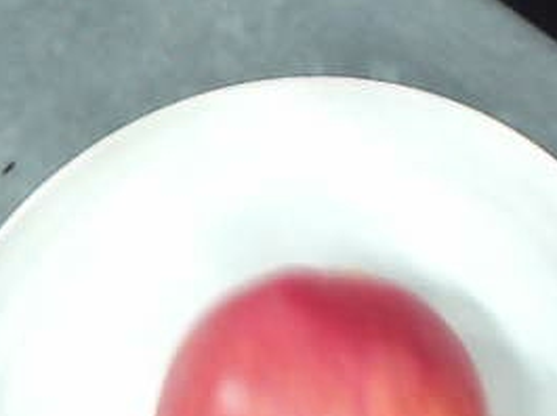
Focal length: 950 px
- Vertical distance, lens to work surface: 10.1 in
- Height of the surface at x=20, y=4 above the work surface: 0.0 in
